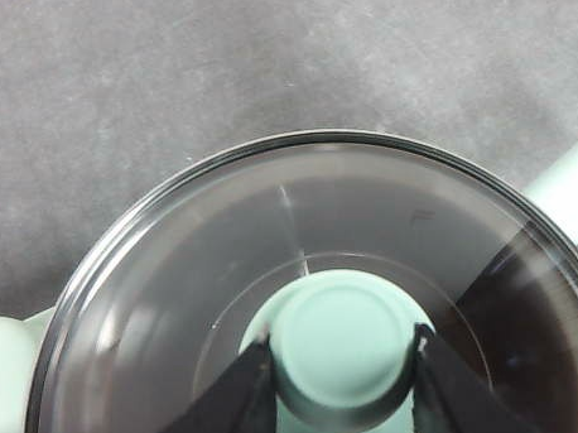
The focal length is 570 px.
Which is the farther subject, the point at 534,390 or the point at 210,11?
the point at 210,11

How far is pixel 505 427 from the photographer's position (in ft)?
0.261

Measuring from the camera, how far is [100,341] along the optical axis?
17.1 cm

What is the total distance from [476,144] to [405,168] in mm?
180

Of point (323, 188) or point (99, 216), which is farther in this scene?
point (99, 216)

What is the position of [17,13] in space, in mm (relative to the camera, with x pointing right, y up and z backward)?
(-179, 135, -399)

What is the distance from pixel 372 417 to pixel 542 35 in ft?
1.104

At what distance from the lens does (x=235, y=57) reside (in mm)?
374

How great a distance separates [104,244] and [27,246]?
19.0cm

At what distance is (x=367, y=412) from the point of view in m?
0.109

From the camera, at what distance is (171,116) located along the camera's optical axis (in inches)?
14.24

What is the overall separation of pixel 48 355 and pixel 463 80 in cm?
29.1

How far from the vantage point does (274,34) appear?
0.379 metres

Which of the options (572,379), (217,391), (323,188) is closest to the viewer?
(217,391)

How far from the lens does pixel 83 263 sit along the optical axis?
0.171m

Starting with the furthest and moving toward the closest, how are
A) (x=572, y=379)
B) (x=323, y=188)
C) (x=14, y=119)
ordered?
(x=14, y=119)
(x=323, y=188)
(x=572, y=379)

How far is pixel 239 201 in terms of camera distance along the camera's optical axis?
0.608ft

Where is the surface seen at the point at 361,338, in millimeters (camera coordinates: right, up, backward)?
(14, -24, -114)

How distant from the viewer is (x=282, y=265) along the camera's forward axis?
193 millimetres

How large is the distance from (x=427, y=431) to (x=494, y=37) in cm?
33.8

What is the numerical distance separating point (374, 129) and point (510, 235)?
0.190m

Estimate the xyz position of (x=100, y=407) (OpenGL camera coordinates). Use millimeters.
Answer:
(-52, -53, -168)

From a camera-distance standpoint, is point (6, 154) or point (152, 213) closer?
point (152, 213)
